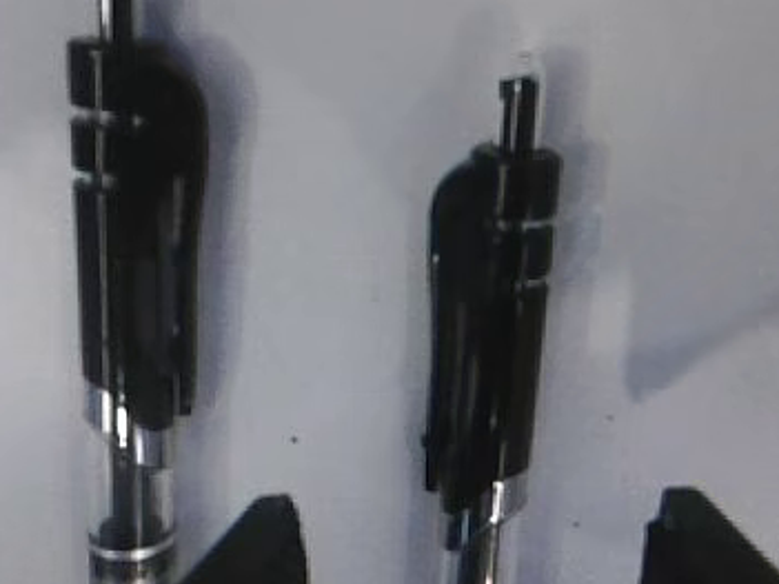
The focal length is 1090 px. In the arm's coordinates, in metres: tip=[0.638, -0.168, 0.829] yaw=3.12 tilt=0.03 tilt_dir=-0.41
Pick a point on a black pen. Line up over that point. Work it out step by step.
Black pen: pixel (491, 209)
Where the gripper would land: (469, 418)
Offset right in the image ≈ 0.002 m
Offset up in the image ≈ 0.028 m
Image right, in the arm's axes = (cos(yaw), sin(yaw)) = (cos(3.12), sin(3.12)) = (-1.000, 0.022)
Image up, in the arm's axes = (-sin(yaw), cos(yaw)) = (-0.022, -1.000)
Move = offset right * image right + offset up * image up = 0.002 * (-1.000, 0.022) + 0.028 * (-0.022, -1.000) = (-0.003, -0.028) m
Target = tip + move = (0.638, -0.168) + (-0.003, -0.028) = (0.635, -0.196) m
Distance to move = sqrt((-0.003)^2 + (-0.028)^2) = 0.028 m
Lined up to begin with (within 0.02 m)? 0.028 >= 0.02, so no
